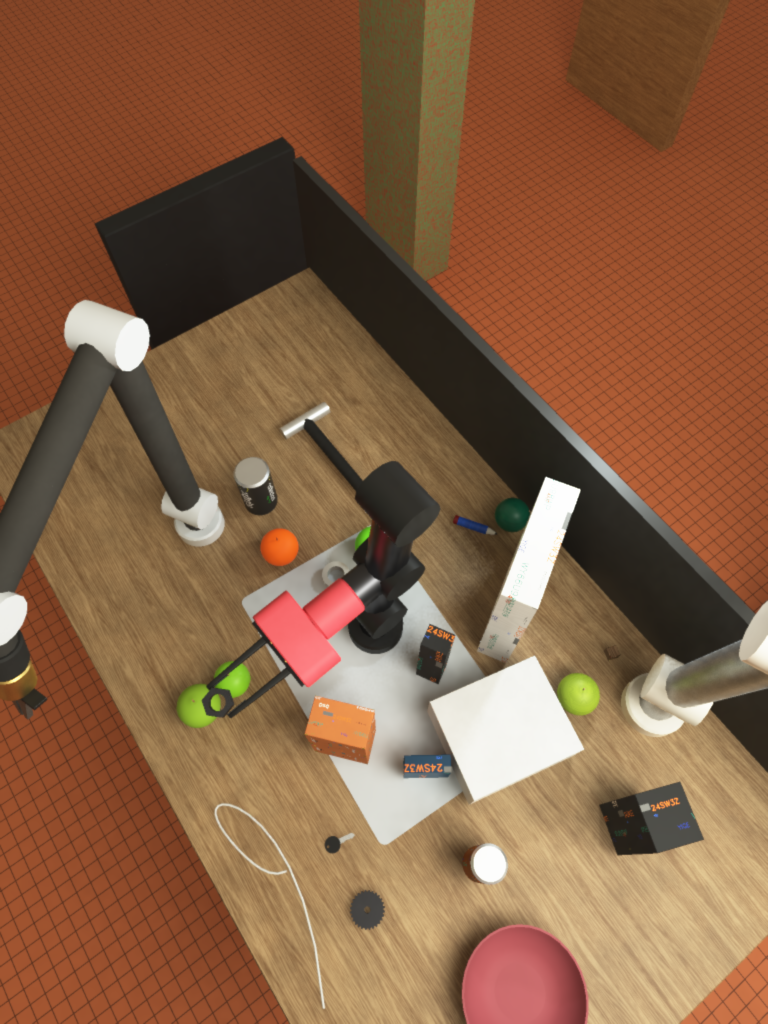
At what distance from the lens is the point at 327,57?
3.467m

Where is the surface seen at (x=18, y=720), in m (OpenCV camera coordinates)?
(-1.062, 0.606, 2.085)

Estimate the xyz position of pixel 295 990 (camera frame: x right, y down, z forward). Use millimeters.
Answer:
(-131, 710, 1065)

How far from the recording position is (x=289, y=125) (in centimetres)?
324.7

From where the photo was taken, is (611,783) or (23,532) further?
(611,783)

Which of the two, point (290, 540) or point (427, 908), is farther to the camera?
point (290, 540)

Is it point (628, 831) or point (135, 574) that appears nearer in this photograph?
point (628, 831)

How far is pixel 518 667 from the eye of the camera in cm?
119.3

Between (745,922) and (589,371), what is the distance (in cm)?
192.3

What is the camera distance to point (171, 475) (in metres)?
1.177

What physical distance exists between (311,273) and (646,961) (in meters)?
1.495

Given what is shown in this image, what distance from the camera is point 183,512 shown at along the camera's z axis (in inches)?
50.71

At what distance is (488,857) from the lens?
102.2 centimetres

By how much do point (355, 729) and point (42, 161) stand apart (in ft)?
10.337

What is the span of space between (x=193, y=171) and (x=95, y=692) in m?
2.243

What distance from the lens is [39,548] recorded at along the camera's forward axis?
1383 millimetres

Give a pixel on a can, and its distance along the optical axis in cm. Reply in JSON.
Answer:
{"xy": [485, 864], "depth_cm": 101.8}

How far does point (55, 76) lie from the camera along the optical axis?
3.409m
